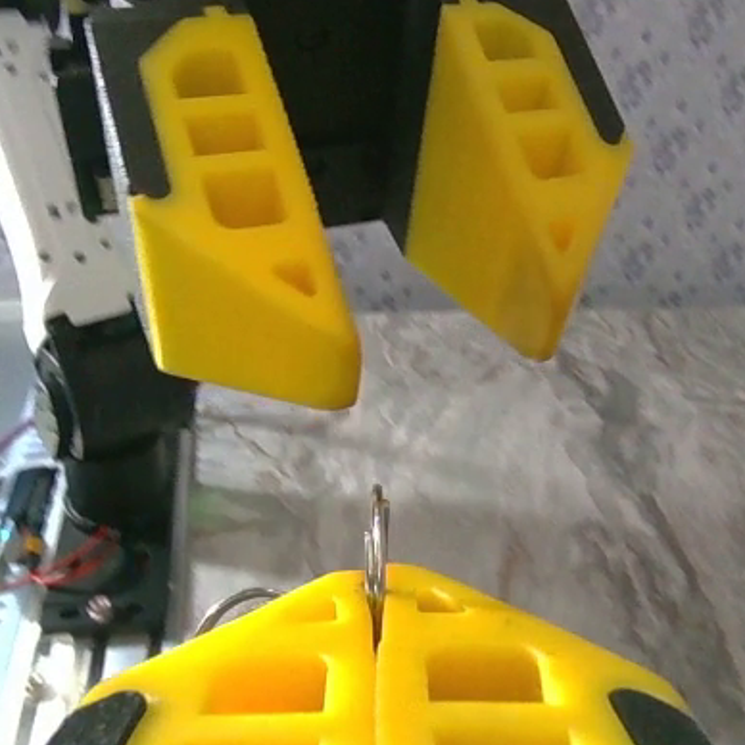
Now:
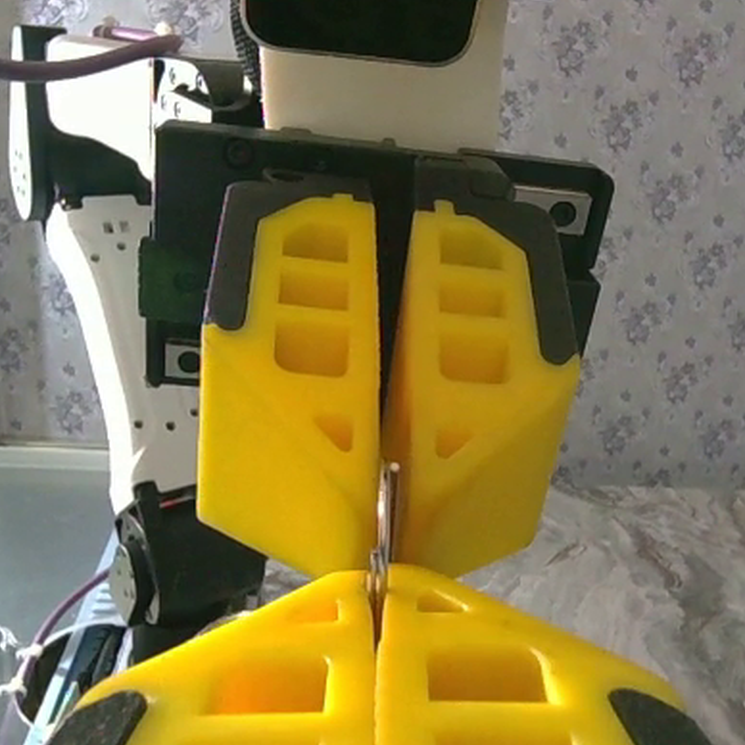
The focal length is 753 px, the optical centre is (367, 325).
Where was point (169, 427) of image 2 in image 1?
[79, 258]
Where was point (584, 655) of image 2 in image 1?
on the gripper
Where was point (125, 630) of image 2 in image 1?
[57, 471]
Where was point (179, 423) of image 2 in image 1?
[90, 255]
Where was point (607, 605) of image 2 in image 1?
[531, 419]
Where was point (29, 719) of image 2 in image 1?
out of view
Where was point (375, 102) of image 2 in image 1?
out of view
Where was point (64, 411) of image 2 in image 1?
out of view
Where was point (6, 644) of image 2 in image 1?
out of view
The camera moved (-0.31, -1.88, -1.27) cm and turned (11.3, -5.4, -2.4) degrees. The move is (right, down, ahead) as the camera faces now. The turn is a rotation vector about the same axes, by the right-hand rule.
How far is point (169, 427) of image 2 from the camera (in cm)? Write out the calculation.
Same point in image 1: (79, 258)
Lens distortion: small
Without the rotation = (79, 258) rotated by (-11.3, 5.4, 2.4) degrees = (158, 397)
Disparity in y = 397 - 427 = -30 px
Pixels from centre = 397 - 325 = 72 px
Depth = (focal length * move down - pixels from centre * move ahead) / disparity = (753 * (-1.88) - 72 * (-1.27)) / (-30) = (-1415.64 - (-91.44)) / (-30) = -1324.2 / (-30) = 44.1 cm
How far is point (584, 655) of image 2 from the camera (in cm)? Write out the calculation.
Same point in image 1: it moves with the camera, so can't triangulate
Depth by eye: about 6.9 cm
